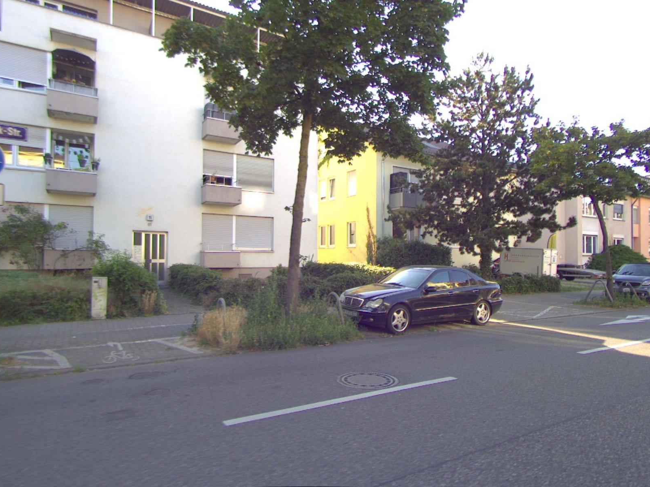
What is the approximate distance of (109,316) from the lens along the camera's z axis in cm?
917

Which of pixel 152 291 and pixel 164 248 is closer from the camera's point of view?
pixel 152 291

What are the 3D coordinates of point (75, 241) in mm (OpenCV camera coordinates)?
(-9782, -79, 15355)

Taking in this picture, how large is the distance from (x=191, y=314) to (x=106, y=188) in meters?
9.00

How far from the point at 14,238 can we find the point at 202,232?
6.95 m

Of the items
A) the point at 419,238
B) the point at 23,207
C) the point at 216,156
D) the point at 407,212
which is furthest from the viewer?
the point at 419,238

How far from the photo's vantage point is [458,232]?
18.7m

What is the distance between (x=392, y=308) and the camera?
8674mm

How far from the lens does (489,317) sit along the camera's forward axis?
35.1 feet

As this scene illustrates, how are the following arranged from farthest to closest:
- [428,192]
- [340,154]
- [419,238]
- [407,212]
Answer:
[419,238] → [428,192] → [407,212] → [340,154]

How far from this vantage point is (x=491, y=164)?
2011 centimetres

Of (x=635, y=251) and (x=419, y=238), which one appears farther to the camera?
(x=635, y=251)

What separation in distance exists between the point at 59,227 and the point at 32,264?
161cm

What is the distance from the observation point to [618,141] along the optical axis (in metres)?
14.6

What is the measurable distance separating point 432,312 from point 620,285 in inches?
475

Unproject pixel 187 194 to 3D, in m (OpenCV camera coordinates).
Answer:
(-6.11, -2.11, 17.63)

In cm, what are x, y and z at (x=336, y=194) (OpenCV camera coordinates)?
(75, -312, 2666)

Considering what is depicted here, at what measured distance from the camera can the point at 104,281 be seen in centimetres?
940

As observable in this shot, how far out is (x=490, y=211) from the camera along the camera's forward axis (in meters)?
19.7

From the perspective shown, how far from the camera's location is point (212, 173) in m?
19.6

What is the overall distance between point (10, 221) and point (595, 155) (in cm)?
2140

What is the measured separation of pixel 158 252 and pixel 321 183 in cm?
1414

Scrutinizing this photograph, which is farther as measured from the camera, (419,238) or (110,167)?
(419,238)
